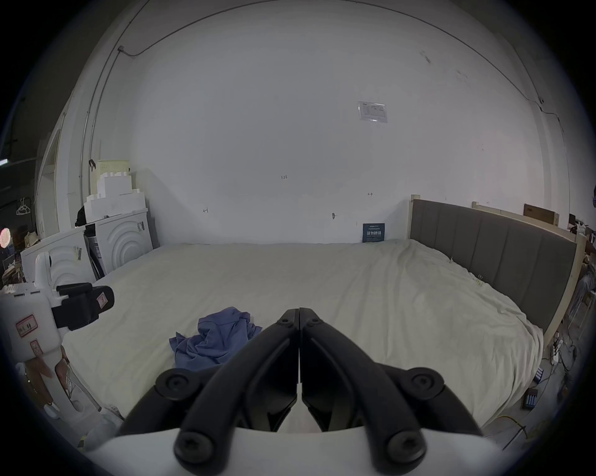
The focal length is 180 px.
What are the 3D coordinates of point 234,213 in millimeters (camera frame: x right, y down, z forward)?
(-478, -183, 1267)

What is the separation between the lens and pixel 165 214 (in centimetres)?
130.4

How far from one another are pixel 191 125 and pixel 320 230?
1.380 m

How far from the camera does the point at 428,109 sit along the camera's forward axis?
3.059 ft

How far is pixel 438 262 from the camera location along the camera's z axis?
2.198ft

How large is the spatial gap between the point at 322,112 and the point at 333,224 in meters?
0.826

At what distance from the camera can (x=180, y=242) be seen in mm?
1365

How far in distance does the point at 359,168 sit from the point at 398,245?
0.592 meters

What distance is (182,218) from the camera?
4.277ft

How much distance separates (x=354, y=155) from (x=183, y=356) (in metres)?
1.350

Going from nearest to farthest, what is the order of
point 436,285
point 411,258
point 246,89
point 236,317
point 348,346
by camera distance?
point 348,346
point 236,317
point 436,285
point 411,258
point 246,89

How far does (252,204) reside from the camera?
124.3 centimetres

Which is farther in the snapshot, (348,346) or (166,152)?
(166,152)

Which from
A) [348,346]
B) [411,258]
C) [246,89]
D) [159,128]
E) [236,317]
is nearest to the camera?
[348,346]

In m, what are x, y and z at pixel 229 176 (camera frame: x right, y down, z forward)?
(-0.506, -0.458, 1.199)

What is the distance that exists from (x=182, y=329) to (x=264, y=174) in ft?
3.519

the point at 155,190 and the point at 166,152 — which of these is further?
the point at 155,190

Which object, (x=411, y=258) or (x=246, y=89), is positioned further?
(x=246, y=89)

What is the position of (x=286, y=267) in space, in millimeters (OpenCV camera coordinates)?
(-55, 139, 821)

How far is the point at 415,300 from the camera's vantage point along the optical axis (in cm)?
47.7

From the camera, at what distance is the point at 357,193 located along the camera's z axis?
3.884 feet

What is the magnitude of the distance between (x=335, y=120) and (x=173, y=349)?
1.460 meters

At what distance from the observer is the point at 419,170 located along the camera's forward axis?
109.5 cm
